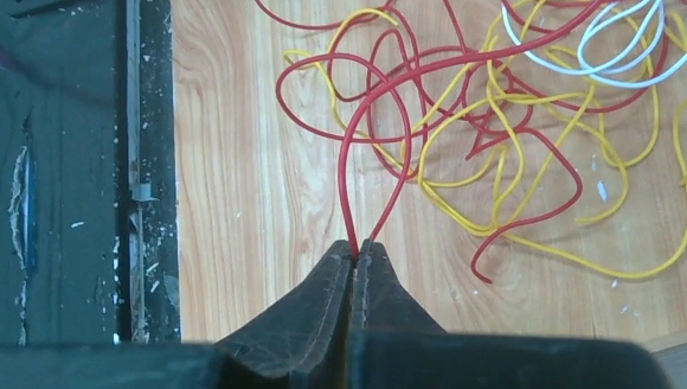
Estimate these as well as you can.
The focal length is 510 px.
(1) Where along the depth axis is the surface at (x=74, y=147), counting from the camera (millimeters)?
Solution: 309mm.
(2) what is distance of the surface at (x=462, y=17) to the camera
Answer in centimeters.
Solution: 23.8cm.
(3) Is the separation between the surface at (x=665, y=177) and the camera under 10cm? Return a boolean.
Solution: False
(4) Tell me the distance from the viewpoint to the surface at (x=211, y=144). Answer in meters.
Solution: 0.278m.
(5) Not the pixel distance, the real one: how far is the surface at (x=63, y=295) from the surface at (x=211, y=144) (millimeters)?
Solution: 123mm.
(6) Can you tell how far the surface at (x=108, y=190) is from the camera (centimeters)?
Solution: 29.7cm.
